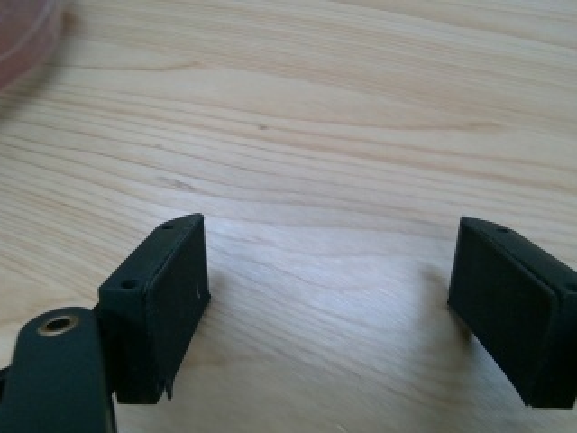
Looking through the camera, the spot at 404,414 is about 9.3 cm away.
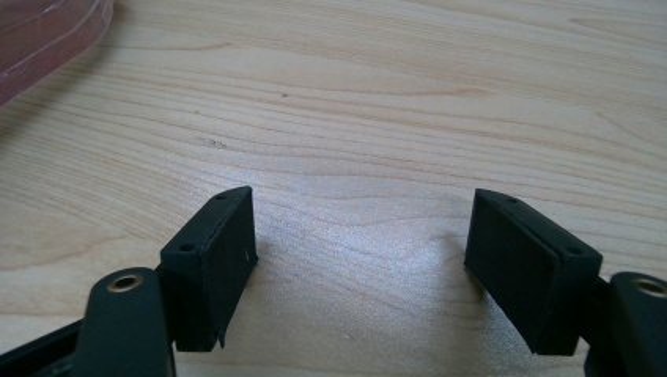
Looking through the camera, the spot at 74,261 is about 10.7 cm away.
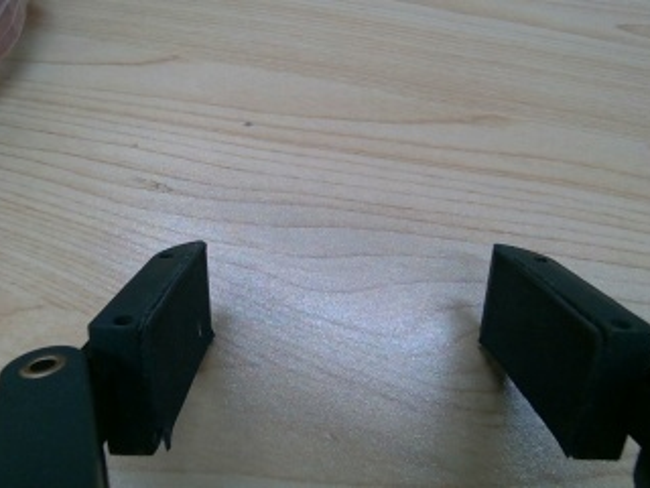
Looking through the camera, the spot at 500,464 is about 9.5 cm away.
